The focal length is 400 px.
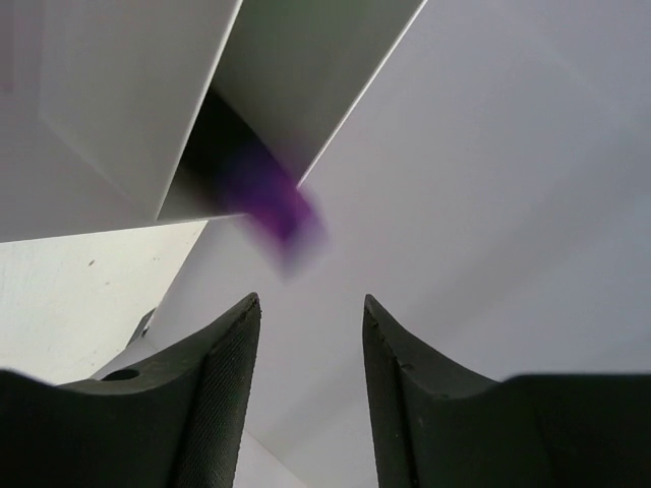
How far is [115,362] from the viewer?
736mm

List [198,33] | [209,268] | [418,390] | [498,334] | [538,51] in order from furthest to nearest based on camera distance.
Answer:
[209,268] > [498,334] > [538,51] > [198,33] > [418,390]

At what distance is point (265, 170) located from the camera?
152mm

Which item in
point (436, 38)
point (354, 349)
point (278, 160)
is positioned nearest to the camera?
point (278, 160)

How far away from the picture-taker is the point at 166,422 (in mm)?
63

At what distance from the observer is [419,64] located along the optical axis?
42.9 cm

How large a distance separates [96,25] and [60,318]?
0.41m

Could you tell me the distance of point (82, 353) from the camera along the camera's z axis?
1.816 feet

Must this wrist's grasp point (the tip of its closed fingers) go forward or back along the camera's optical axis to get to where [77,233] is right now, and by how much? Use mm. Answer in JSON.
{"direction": "back", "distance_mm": 40}

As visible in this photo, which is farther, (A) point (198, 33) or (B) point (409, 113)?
(B) point (409, 113)

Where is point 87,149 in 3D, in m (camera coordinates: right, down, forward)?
(-0.068, -0.029, 0.113)

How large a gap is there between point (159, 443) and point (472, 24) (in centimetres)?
45.6

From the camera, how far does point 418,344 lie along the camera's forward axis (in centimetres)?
9.3

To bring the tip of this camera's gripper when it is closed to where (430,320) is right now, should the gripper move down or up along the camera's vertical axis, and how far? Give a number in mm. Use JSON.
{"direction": "down", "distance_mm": 81}

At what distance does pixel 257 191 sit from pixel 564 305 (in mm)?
455

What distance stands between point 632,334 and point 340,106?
1.630 feet

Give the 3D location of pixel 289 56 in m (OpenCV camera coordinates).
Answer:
(-0.012, -0.063, 0.129)

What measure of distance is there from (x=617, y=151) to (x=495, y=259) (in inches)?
6.48

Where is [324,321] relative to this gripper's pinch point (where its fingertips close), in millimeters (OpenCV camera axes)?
(5, 95, 474)

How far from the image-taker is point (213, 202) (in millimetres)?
142

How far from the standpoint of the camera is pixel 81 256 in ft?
1.16

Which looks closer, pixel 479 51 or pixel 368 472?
pixel 479 51

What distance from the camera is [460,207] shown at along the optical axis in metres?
0.47

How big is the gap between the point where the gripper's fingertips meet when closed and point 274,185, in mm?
43

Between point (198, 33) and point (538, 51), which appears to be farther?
point (538, 51)

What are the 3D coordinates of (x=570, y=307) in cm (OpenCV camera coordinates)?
(29.1, 6.8, 46.9)
